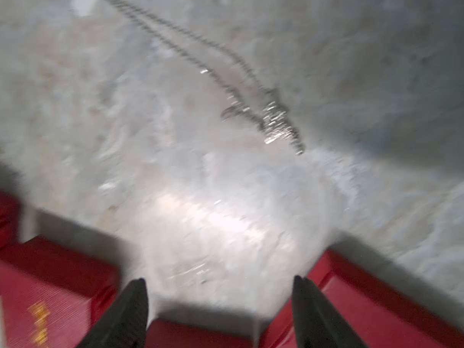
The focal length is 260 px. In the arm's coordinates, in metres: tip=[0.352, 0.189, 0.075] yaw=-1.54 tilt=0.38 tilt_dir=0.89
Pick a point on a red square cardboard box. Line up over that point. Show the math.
Red square cardboard box: pixel (58, 288)
Going straight down, the gripper lands at: (247, 211)
Gap right in the picture ≈ -0.119 m
Gap up in the picture ≈ -0.053 m
Picture right, in the arm's axes = (cos(yaw), sin(yaw)) = (cos(-1.54), sin(-1.54)) = (0.031, -1.000)
Picture up, in the arm's axes = (-sin(yaw), cos(yaw)) = (1.000, 0.031)
Move = gap right × picture right + gap up × picture up = -0.119 × (0.031, -1.000) + (-0.053) × (1.000, 0.031) = (-0.057, 0.117) m
Goal = tip + move = (0.352, 0.189) + (-0.057, 0.117) = (0.295, 0.306) m
Length of the move = √((-0.057)² + 0.117²) = 0.130 m
Already lined up (within 0.02 m)? 0.130 ≥ 0.02, so no
